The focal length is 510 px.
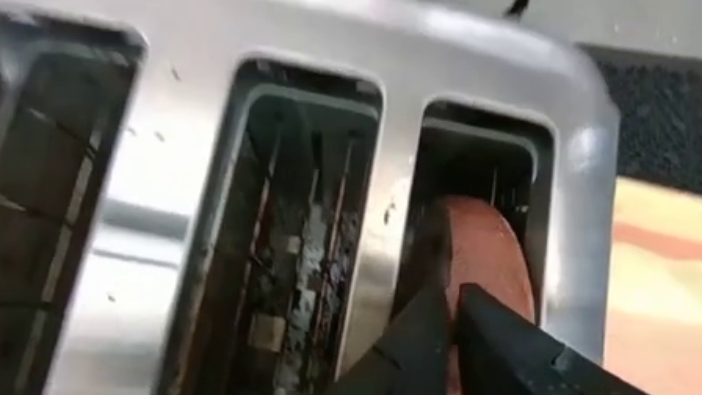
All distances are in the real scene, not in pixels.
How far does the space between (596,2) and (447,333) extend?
49.38 inches

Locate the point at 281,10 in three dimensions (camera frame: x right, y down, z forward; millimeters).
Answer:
(-17, -47, 130)

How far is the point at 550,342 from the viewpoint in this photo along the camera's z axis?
0.235 ft

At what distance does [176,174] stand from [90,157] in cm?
6.6

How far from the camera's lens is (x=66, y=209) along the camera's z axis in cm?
16.3

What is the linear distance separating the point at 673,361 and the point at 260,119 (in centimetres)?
29.8

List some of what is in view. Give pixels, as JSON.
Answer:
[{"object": "bagel", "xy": [483, 267]}]

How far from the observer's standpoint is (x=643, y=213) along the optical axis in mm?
317

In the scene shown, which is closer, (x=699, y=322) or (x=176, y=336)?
(x=176, y=336)

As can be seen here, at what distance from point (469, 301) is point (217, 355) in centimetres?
8.7

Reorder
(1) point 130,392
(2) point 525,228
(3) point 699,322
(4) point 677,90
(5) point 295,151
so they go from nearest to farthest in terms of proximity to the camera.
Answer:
1. (1) point 130,392
2. (2) point 525,228
3. (5) point 295,151
4. (3) point 699,322
5. (4) point 677,90

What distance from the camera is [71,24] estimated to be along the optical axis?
13.1 cm

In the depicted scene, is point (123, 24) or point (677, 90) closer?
point (123, 24)

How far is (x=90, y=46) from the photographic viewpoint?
5.47 inches

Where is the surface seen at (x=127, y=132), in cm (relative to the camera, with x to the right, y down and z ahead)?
(-5.1, -1.5, 12.1)

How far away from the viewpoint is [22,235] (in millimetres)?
148

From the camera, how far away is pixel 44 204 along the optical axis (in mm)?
154

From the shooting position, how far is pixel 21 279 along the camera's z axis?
5.85 inches
